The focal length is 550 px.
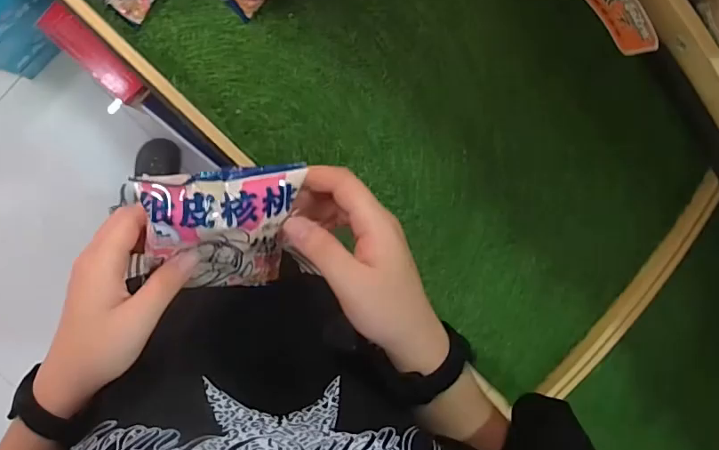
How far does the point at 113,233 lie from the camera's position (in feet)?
0.976

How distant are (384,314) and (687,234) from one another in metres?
0.785

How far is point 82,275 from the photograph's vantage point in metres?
0.291

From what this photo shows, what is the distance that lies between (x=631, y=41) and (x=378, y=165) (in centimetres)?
42.9

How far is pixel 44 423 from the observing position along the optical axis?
0.288 m

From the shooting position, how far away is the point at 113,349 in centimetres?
29.2

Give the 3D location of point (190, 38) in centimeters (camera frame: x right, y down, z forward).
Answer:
(-22.7, -25.4, 68.7)

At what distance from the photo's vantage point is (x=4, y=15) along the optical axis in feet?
2.658

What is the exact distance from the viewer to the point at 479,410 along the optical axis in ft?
1.245

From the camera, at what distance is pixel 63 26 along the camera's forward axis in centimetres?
80.7

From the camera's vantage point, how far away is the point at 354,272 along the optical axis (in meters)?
0.320

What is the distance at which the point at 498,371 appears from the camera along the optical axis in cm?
89.7

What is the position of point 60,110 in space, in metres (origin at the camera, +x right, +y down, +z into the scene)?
(-0.758, -0.278, 1.215)

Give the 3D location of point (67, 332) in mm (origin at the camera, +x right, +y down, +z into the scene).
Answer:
(-166, 71, 287)
